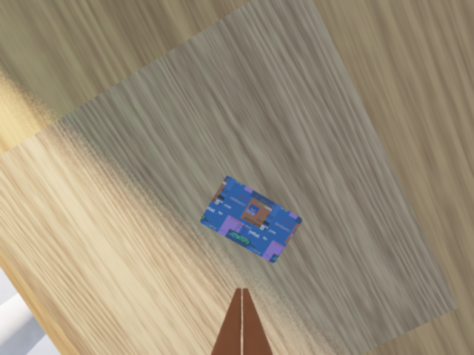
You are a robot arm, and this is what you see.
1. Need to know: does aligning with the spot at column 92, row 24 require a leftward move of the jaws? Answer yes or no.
yes
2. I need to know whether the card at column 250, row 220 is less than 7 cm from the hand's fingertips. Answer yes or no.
no
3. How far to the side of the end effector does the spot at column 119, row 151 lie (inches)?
4.5 to the left
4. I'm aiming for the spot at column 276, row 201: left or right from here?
right
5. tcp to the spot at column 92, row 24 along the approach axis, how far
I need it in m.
0.113
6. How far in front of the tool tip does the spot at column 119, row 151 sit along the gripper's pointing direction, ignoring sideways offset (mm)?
116
